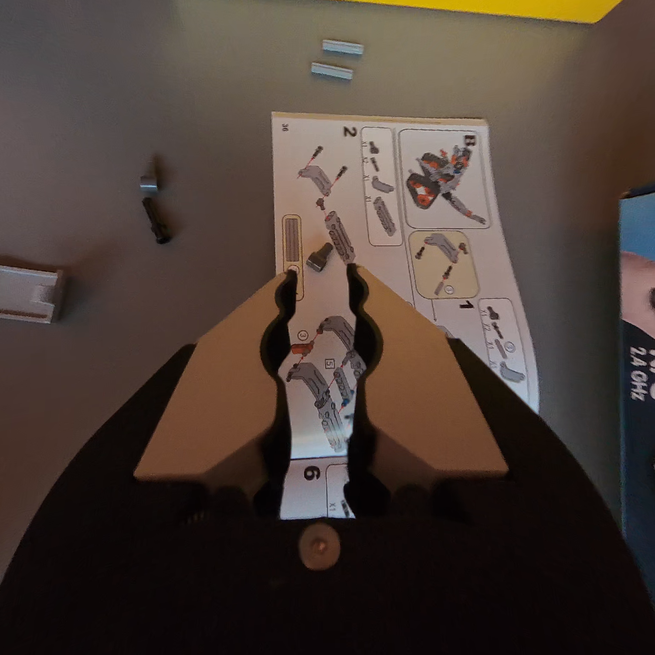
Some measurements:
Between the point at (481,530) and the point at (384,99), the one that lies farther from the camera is the point at (384,99).
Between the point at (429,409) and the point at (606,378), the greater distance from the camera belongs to the point at (606,378).
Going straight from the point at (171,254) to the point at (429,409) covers 15 cm.
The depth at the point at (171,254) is 17 cm.
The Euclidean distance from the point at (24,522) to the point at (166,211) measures 15 cm.
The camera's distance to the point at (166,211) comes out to 17 cm.
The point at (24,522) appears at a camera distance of 16 cm.
